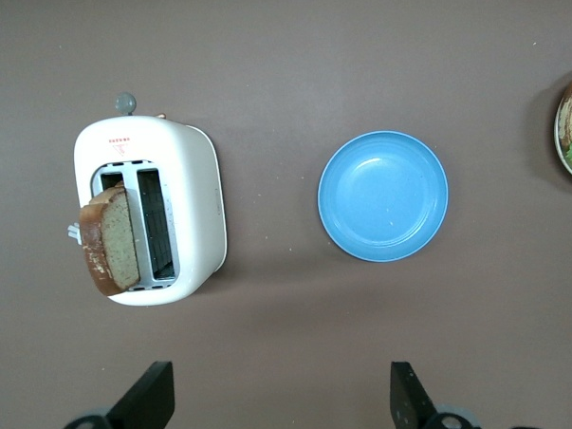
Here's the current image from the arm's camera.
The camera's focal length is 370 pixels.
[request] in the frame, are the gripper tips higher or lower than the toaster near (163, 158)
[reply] lower
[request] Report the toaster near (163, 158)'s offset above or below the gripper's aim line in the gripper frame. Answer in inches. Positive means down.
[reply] -4.7
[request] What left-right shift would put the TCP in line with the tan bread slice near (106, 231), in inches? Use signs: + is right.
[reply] -7.4
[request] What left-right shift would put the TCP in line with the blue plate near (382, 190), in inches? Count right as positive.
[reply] +5.0
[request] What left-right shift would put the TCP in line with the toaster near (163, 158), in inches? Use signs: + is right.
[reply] -5.9
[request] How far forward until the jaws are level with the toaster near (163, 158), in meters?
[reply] 0.257
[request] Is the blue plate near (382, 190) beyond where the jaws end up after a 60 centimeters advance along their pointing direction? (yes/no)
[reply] no
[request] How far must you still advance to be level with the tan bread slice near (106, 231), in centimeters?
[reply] 20.4
